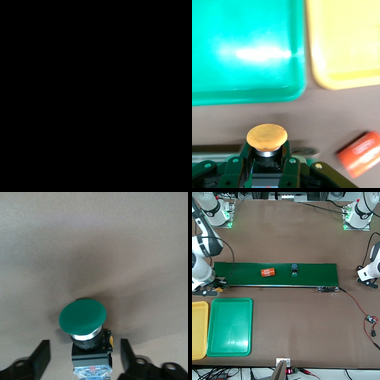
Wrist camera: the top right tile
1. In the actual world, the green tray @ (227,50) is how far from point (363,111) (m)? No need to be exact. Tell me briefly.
Just about 0.27 m.
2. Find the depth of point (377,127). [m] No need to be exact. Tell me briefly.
The camera is 0.30 m from point (377,127).
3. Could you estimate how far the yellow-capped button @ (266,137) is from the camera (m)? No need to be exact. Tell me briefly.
It's 0.14 m away.
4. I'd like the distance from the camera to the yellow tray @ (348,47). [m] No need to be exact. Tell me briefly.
Depth: 0.27 m.
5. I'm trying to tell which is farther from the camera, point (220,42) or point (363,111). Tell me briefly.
That would be point (363,111).
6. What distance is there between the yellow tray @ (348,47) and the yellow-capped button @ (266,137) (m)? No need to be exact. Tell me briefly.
0.22 m or so.
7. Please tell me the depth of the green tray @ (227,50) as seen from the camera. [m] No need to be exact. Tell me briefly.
Its depth is about 0.25 m.
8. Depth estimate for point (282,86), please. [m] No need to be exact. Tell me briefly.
It's about 0.27 m away.
